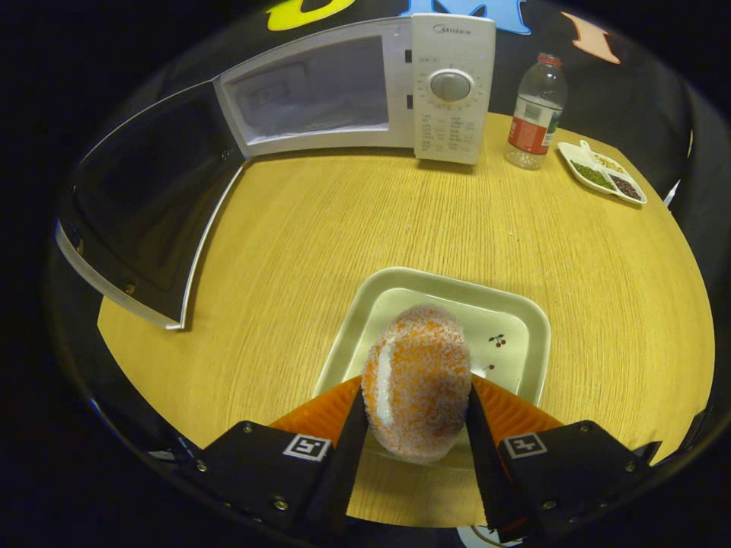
> Order the square pale plate located at (x=512, y=323) and the worktop located at (x=352, y=228) by distance to the camera: which is closest?
The closer one is the square pale plate.
> Order the food located at (x=418, y=380) and the bottle located at (x=533, y=113) by distance to the camera: which is closest?
The closer one is the food.
> Order the small divided dish located at (x=604, y=171) and the point at (x=566, y=355) by distance to the camera: which is closest?
The closer one is the point at (x=566, y=355).
> Order the point at (x=575, y=373) and the point at (x=377, y=421) by distance to the camera: which is closest?
The closer one is the point at (x=377, y=421).
> Order the point at (x=579, y=312) and the point at (x=448, y=317) by distance to the camera: which is closest?
The closer one is the point at (x=448, y=317).
> Order the point at (x=439, y=171) and the point at (x=426, y=244) by distance to the camera: which is closest?
The closer one is the point at (x=426, y=244).
> Based on this photo, what's the distance between the bottle located at (x=533, y=113) and the small divided dish located at (x=604, y=171)?
They're about 0.189 m apart.
